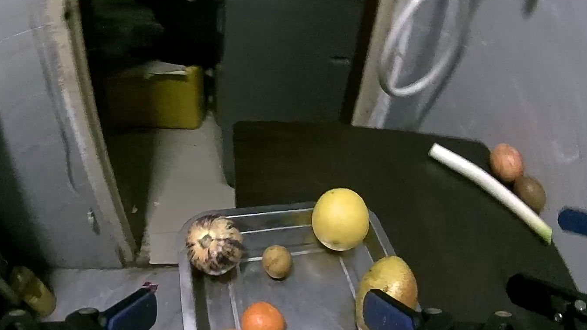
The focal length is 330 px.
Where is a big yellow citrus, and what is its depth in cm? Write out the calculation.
Position in the image: (340, 218)
Edge pixels: (340, 188), (340, 251)
Size in the image = 251 − 188 = 63 px
Real size ≈ 6.1 cm
Distance = focal length × real size / size in the image = 330 × 6.1 / 63 = 32.0 cm
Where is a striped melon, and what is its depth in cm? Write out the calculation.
Position in the image: (214, 244)
Edge pixels: (208, 214), (220, 275)
Size in the image = √((220 − 208)² + (275 − 214)²) = 62 px
Real size ≈ 5.3 cm
Distance = focal length × real size / size in the image = 330 × 5.3 / 62 = 28.2 cm
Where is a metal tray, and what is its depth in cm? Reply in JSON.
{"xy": [382, 240], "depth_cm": 32.1}
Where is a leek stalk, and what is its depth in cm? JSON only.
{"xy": [489, 190], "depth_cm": 40.6}
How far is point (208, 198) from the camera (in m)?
1.39
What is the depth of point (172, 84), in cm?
147.8
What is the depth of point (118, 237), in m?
1.03
